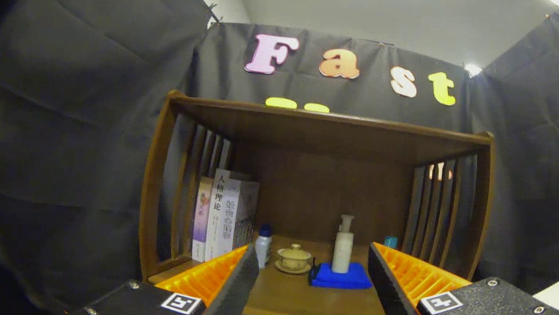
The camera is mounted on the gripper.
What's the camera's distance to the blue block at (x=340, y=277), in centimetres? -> The blue block at (x=340, y=277) sits about 48.0 centimetres away.
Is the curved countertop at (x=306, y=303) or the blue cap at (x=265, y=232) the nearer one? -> The curved countertop is nearer the lens.
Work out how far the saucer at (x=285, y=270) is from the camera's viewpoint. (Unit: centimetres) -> I'd say 50.9 centimetres.
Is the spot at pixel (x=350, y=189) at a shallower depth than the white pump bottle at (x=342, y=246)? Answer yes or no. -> no
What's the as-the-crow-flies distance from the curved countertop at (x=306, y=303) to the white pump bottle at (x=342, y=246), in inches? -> That's roughly 8.2 inches.
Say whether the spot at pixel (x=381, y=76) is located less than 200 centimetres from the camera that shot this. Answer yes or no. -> yes
